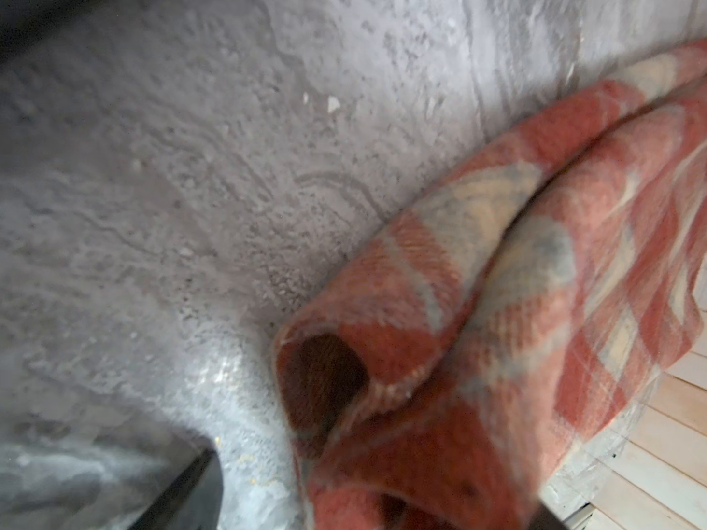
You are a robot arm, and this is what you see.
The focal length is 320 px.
Is pixel (634,165) set back farther from the camera than pixel (152,38)? Return a boolean. True
checking depth order, pixel (186,470) or pixel (620,127) nearer the camera? Answer in a sentence. Pretty sure it's pixel (186,470).
Estimate how far from the lens pixel (37,98) is. Use inches. Answer in a sentence. It's roughly 2.1 inches from the lens.
Is pixel (627,48) less than 9.4 inches out from the lens? Return a boolean. True
what is distance of pixel (684,38) to the camera
Use inches. Tell me briefly. About 7.2 inches.
What's the distance between pixel (627,48) and pixel (684,38) (inches)? Answer in a sentence. It's about 2.5 inches.
